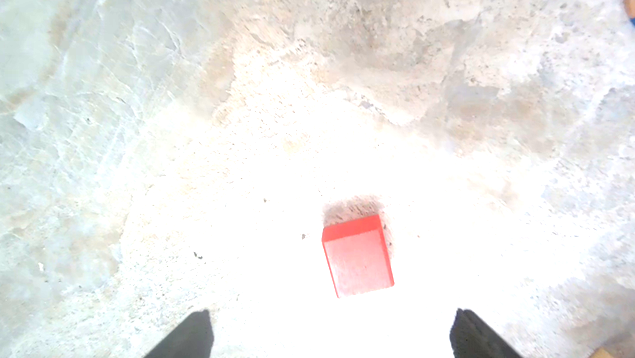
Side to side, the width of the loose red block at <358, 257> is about 2.9 cm.
